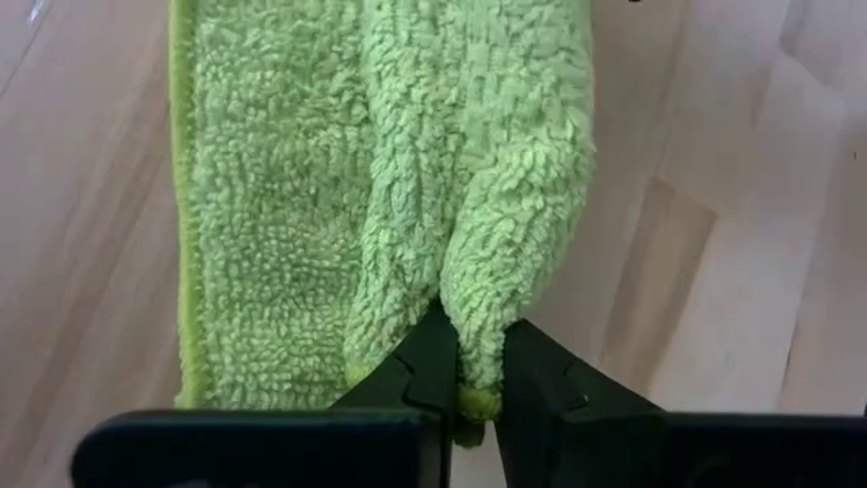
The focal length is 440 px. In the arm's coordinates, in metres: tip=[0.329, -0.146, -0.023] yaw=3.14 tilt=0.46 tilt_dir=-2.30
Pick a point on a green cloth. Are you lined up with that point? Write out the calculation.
Green cloth: pixel (384, 117)
Going straight down, the gripper lands at: (458, 316)
Error right in the picture ≈ -0.023 m
Error up in the picture ≈ 0.050 m
Picture right, in the arm's axes = (cos(yaw), sin(yaw)) = (cos(3.14), sin(3.14)) = (-1.000, 0.002)
Picture up, in the arm's axes = (-sin(yaw), cos(yaw)) = (-0.002, -1.000)
Move = error right * picture right + error up * picture up = -0.023 * (-1.000, 0.002) + 0.050 * (-0.002, -1.000) = (0.023, -0.050) m
Goal = tip + move = (0.329, -0.146) + (0.023, -0.050) = (0.352, -0.196) m
Length of the move = sqrt(0.023^2 + (-0.050)^2) = 0.055 m
Lined up (within 0.02 m)? 0.055 >= 0.02, so no
